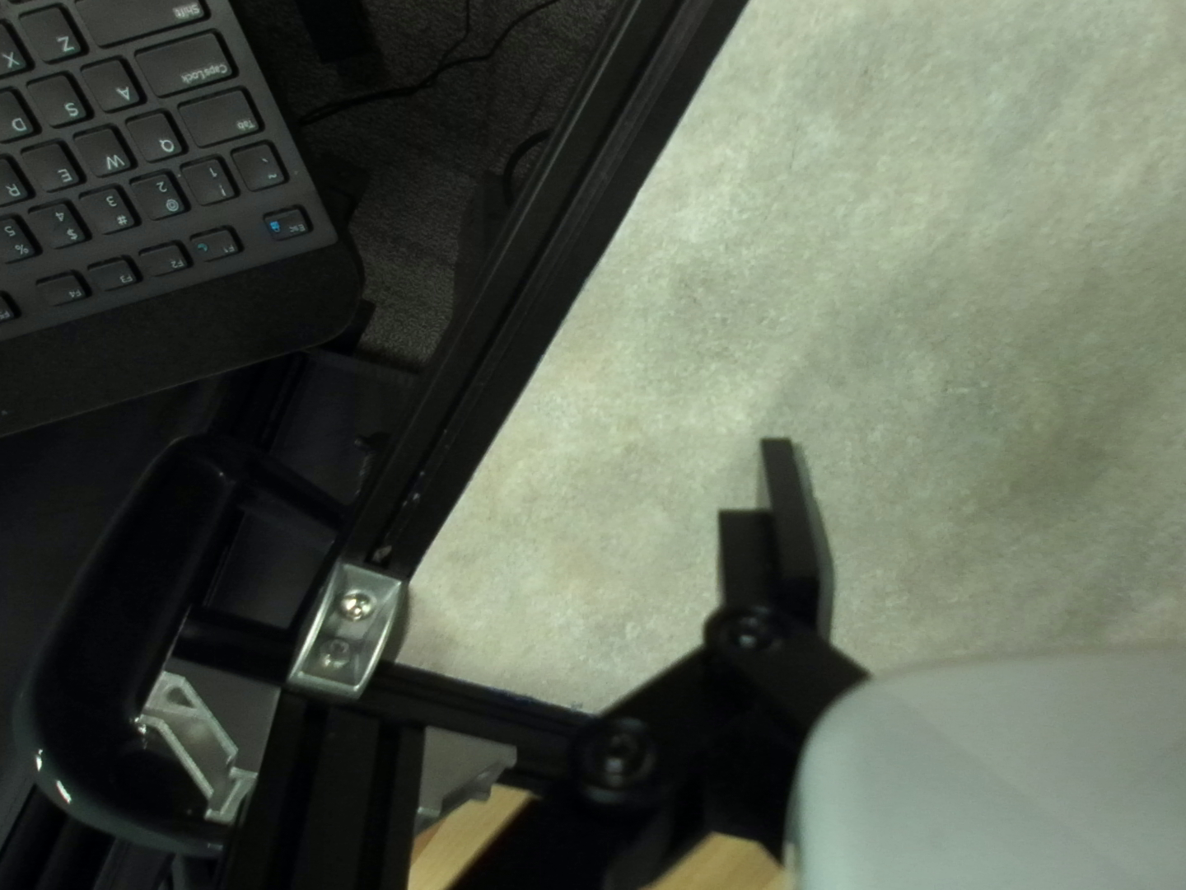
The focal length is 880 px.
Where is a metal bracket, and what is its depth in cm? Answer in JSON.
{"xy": [348, 628], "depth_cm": 23.9}
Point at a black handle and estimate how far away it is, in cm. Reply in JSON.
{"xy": [113, 610], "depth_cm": 26.9}
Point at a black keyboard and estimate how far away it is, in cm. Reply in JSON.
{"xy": [80, 183], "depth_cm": 31.6}
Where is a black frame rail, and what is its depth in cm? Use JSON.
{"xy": [539, 297], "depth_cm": 20.5}
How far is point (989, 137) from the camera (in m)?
0.20
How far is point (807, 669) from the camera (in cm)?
9.9
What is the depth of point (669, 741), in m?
0.10
